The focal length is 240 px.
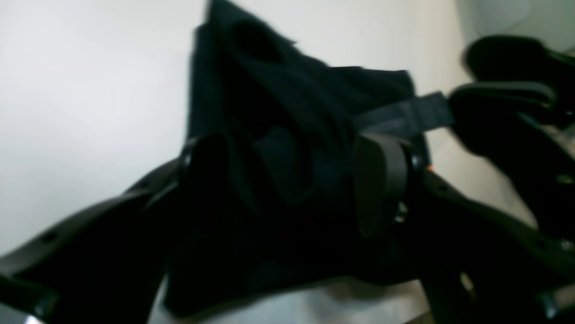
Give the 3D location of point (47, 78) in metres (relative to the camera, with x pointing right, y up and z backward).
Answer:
(-0.154, 0.054, -0.150)

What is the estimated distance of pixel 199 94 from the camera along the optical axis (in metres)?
0.186

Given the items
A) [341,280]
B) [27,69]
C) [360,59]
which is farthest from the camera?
[360,59]

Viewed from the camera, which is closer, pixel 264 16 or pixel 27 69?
pixel 27 69

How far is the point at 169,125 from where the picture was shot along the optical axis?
177 mm

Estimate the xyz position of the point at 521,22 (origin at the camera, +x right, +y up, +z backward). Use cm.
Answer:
(49.2, 30.5, -51.4)

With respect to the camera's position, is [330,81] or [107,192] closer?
[107,192]

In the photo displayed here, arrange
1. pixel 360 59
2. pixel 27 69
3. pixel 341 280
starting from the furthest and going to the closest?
1. pixel 360 59
2. pixel 341 280
3. pixel 27 69

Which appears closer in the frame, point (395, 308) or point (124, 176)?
point (124, 176)

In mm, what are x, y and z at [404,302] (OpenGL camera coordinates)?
(112, -137, -242)

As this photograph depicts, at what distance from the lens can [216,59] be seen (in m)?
0.195

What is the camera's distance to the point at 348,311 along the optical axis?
211mm

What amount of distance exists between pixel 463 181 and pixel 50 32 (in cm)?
48.0

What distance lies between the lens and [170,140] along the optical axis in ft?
0.575

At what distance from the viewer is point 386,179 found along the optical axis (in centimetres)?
7.6

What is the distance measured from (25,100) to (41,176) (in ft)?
0.159

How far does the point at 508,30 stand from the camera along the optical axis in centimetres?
52.4

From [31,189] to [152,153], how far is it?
0.212ft

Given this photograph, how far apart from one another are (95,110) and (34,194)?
2.35 inches

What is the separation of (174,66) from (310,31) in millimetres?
156

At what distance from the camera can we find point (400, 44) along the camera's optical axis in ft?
1.166

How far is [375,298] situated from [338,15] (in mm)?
316

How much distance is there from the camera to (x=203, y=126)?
0.179 metres
